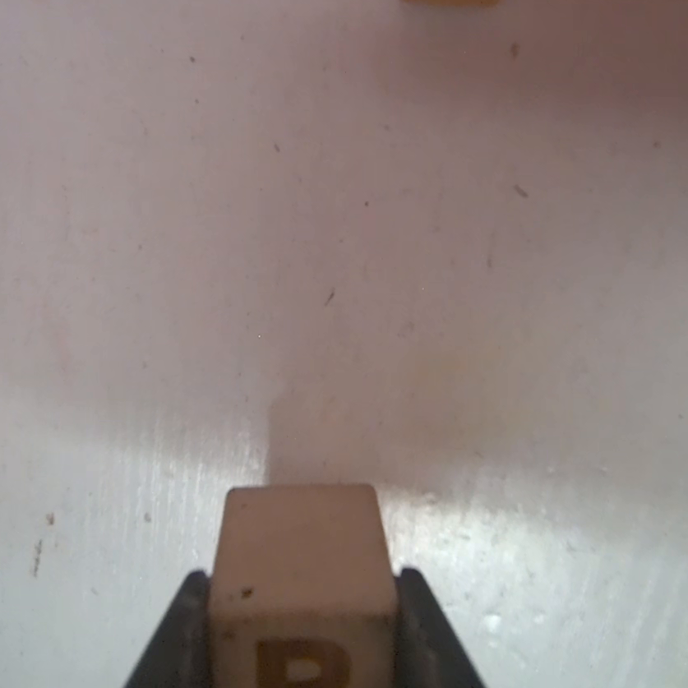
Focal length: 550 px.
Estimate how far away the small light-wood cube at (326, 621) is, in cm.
8.0
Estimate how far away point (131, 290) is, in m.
0.124
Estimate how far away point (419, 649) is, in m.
0.075
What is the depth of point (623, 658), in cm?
12.1
